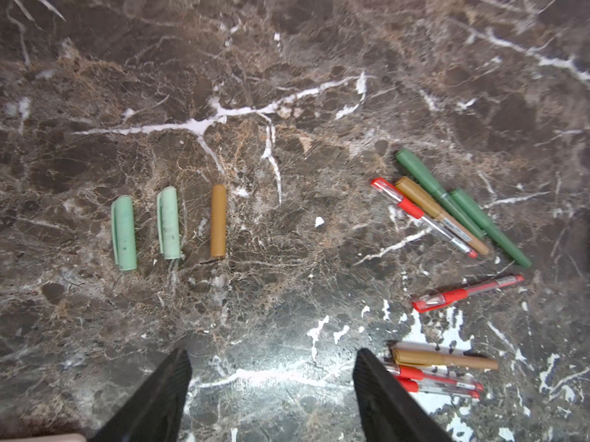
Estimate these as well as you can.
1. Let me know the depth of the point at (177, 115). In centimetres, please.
21.3
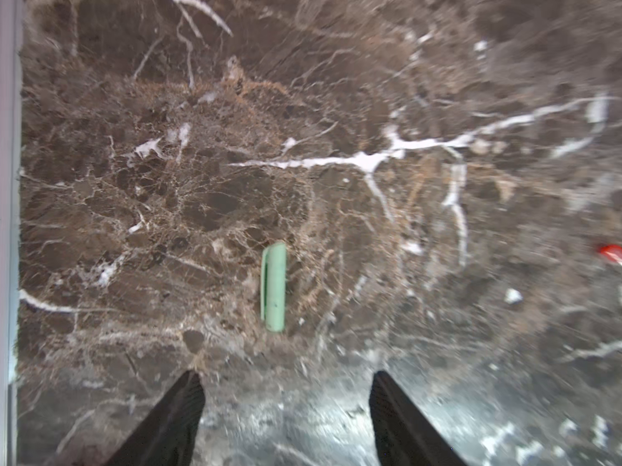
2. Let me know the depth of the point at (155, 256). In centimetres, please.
19.7
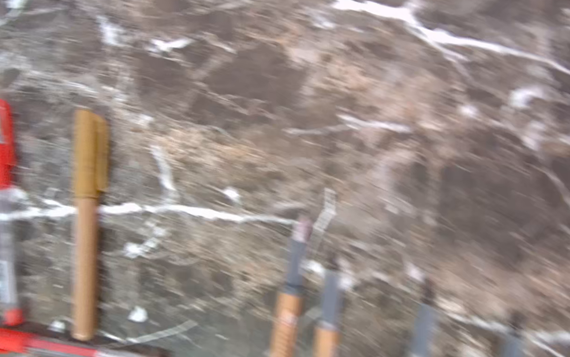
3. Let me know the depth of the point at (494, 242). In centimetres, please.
18.0
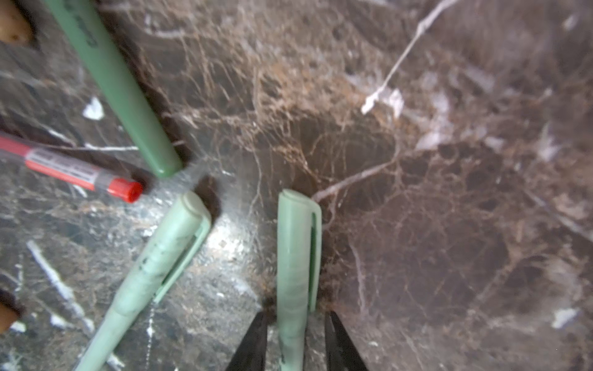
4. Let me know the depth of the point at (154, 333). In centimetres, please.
10.6
